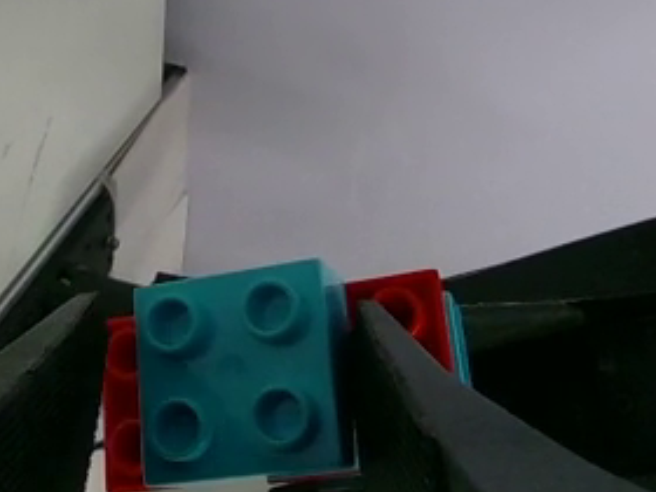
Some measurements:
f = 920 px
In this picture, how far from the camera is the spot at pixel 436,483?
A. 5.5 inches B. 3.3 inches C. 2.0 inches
B
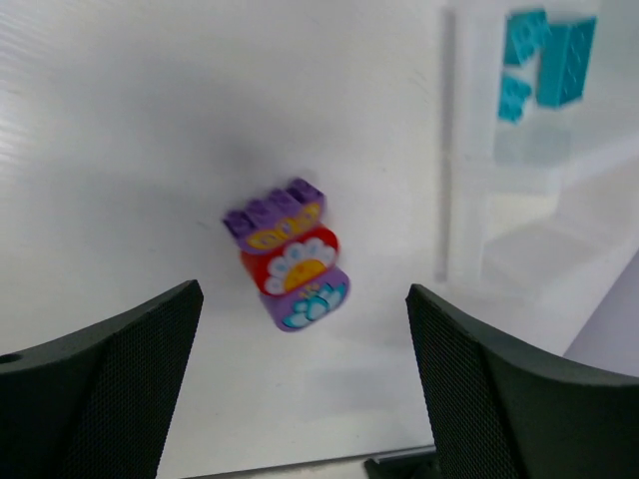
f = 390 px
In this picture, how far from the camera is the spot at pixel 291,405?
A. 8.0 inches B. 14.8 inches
B
